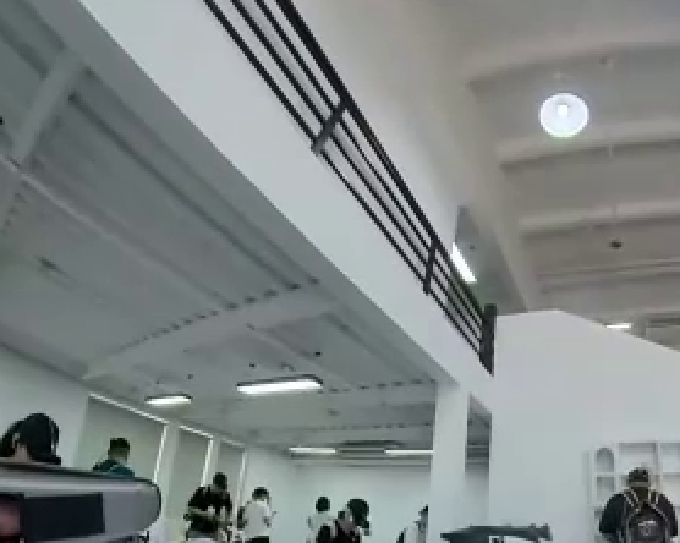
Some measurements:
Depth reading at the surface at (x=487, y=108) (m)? 5.50
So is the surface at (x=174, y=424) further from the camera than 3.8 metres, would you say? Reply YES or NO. YES.
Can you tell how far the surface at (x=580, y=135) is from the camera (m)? 5.07
